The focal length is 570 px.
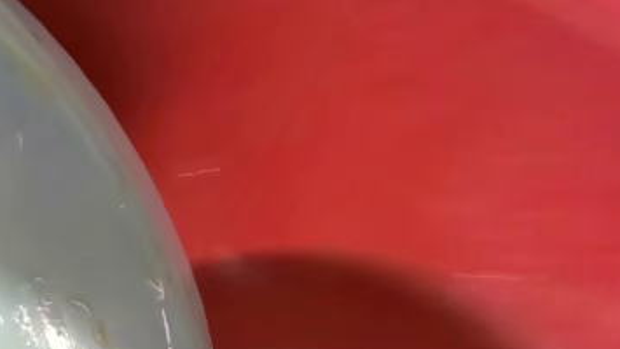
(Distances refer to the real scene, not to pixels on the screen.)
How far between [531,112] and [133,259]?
105 millimetres

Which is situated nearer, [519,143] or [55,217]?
[55,217]

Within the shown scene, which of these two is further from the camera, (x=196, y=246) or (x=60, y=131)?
(x=196, y=246)

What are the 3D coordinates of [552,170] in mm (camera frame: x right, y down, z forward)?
(61, -1, 158)

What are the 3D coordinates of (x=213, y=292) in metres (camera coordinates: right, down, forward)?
(-0.026, 0.031, 0.147)

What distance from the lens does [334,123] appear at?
144mm

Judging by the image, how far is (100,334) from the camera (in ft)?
0.37

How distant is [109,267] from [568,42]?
121 millimetres

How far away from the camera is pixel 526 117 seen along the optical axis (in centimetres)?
15.3

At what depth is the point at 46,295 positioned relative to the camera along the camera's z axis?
0.372ft

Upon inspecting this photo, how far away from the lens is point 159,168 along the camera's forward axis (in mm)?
138

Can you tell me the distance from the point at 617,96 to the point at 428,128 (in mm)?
47

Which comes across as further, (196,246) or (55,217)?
(196,246)

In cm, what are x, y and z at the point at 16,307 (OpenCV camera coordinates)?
(-6.4, 2.9, 11.4)

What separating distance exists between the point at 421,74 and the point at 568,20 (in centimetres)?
3.6

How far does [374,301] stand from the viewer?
15.6cm

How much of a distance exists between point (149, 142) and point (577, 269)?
11.9 cm

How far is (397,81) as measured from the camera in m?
0.14

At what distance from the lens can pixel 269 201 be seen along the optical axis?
0.476 feet

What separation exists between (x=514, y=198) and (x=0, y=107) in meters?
0.13

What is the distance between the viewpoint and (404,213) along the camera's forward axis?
152mm
